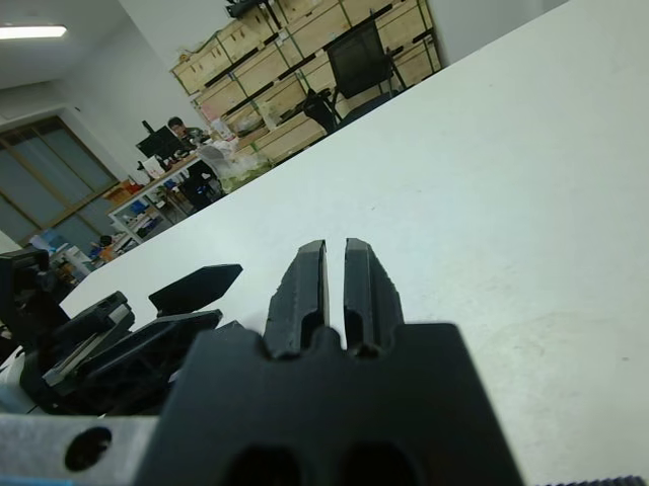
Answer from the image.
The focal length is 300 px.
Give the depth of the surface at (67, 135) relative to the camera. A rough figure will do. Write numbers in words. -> four hundred sixty centimetres
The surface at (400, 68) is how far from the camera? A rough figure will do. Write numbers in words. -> two hundred forty-four centimetres
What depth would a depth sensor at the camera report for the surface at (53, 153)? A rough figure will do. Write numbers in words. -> four hundred forty-one centimetres
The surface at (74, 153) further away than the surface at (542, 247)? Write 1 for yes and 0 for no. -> 1
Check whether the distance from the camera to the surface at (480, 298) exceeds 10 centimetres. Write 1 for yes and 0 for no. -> 1
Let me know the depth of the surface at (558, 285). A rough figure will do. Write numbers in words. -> fifteen centimetres
